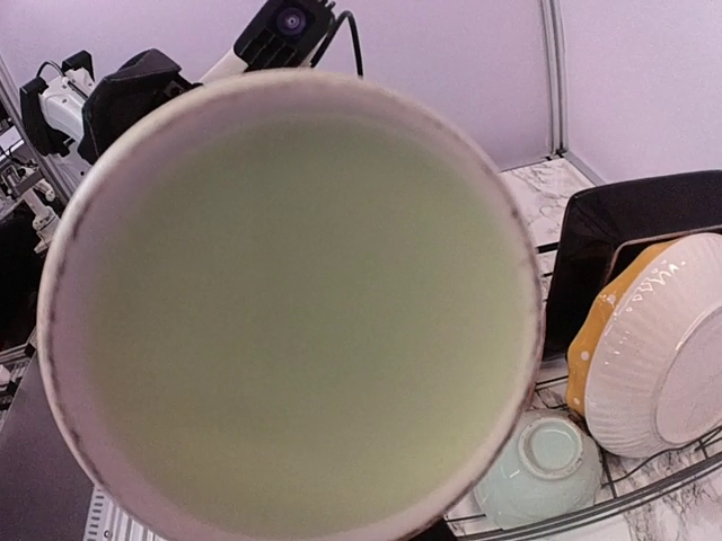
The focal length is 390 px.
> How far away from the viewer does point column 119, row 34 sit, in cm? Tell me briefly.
Along the camera's viewing axis, point column 119, row 34 is 52.2 cm out.
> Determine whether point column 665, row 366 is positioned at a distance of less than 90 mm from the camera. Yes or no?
no
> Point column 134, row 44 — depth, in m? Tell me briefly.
Relative to the camera, point column 134, row 44 sits at a depth of 0.542 m.
